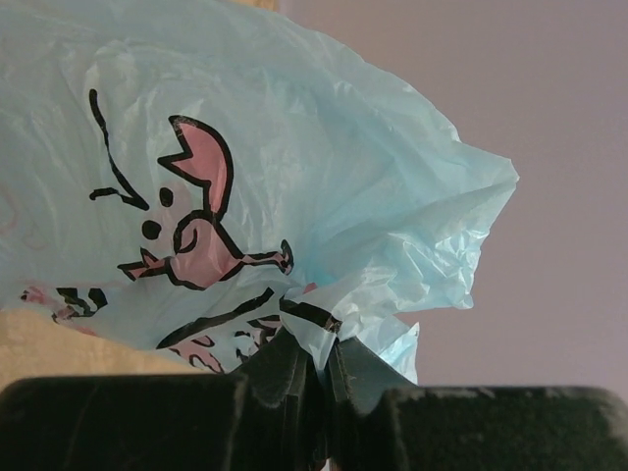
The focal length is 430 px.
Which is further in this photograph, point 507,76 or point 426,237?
point 507,76

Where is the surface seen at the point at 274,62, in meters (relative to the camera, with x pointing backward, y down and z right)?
(-0.126, -0.051, -0.012)

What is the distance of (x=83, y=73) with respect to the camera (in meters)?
0.11

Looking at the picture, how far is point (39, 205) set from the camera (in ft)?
0.41

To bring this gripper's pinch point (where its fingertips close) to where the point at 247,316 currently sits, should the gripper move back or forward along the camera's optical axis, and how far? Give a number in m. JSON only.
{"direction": "back", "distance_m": 0.026}

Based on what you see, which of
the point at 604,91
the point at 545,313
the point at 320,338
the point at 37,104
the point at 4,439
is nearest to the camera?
the point at 4,439

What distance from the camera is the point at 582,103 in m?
0.53

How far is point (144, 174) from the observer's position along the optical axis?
0.11m

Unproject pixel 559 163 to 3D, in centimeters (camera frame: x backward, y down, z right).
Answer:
(-54.9, -9.5, 32.3)

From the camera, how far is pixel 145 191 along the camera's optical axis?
0.12 metres

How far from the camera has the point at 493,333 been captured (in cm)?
61.7

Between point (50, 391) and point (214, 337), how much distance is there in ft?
0.31

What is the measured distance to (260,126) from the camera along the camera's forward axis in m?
0.12

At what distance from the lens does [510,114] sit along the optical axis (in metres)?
0.57

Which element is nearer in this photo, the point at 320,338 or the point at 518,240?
the point at 320,338

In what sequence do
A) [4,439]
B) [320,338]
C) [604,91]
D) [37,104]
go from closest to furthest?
[4,439]
[320,338]
[37,104]
[604,91]

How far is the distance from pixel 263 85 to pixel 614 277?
1.947ft

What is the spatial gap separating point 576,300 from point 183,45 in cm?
61.0

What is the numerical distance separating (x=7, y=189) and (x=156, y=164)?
49 millimetres

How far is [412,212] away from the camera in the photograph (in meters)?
0.12

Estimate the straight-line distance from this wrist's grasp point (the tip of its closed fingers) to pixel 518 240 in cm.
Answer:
52.2

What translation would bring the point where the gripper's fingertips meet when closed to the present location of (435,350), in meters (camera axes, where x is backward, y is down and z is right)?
(-0.512, 0.152, 0.188)

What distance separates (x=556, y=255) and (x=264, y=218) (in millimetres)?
569

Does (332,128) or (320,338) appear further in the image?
(332,128)

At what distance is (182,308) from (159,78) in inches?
2.51

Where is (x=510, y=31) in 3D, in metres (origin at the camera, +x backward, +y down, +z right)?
(-0.552, -0.267, 0.258)

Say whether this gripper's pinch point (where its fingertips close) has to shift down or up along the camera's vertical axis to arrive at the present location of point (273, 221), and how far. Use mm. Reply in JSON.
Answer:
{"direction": "up", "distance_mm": 32}
